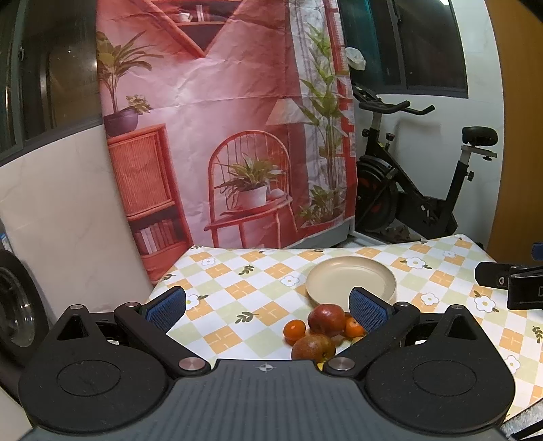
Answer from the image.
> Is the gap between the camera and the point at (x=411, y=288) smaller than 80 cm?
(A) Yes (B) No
A
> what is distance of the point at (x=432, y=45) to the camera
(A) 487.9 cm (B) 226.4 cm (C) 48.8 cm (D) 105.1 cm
D
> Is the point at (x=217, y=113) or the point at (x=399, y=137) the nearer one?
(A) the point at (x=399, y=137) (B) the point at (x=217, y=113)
B
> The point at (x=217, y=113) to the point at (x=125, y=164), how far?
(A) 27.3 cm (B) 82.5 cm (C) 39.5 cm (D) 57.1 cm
C
